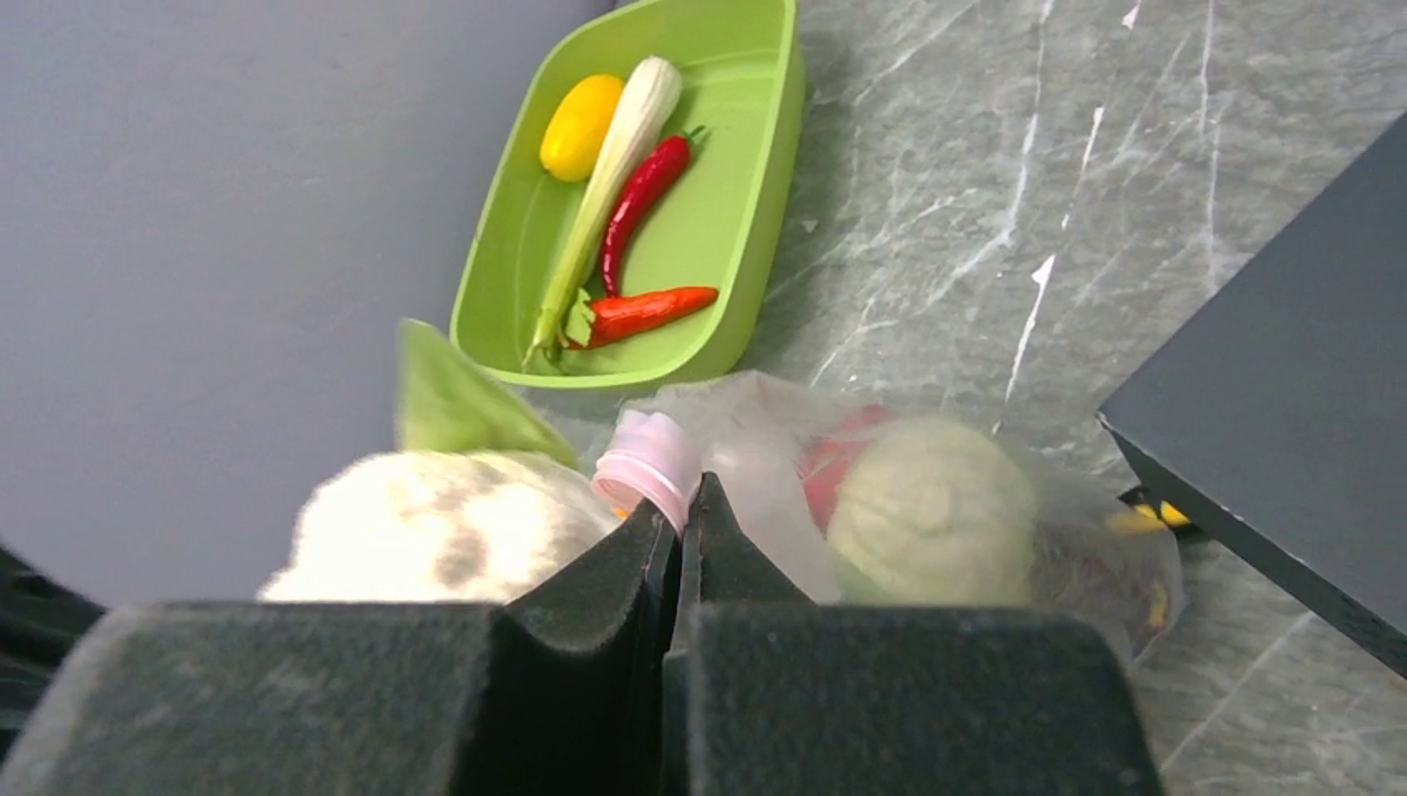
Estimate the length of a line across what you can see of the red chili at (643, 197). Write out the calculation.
Physical size ≈ 13.6 cm
Endpoints: (602, 276), (676, 137)
Apparent size = √((676 - 602)² + (276 - 137)²) = 157 px
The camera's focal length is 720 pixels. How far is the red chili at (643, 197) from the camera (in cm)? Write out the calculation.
Depth = focal length × physical size / apparent size = 720 × 13.6 / 157 = 62.4 cm
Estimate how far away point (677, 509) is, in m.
0.118
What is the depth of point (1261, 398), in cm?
14.5
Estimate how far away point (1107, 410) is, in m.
0.164
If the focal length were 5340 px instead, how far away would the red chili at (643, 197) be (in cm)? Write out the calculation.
Depth = focal length × physical size / apparent size = 5340 × 13.6 / 157 = 462.6 cm
